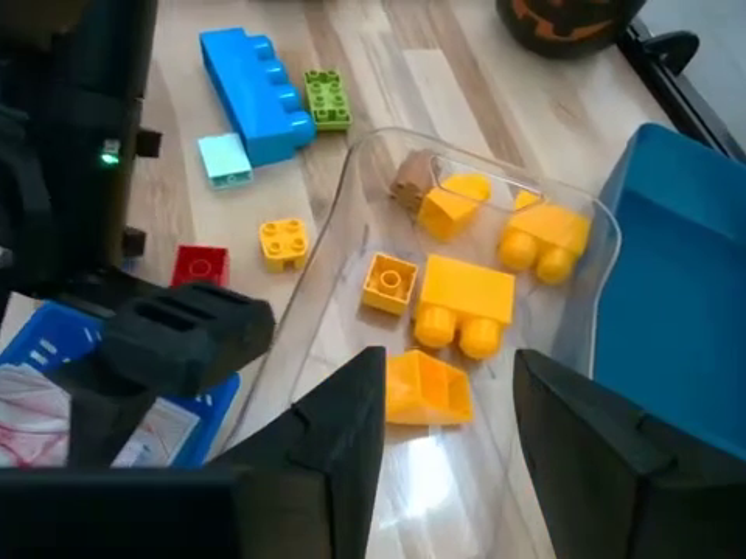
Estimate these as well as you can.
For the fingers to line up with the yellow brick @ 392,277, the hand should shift two centimetres left.
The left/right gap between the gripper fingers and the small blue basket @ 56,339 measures twenty centimetres left.
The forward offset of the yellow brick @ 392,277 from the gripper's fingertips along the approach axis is twenty-four centimetres.
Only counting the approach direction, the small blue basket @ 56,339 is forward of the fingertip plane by fifteen centimetres.
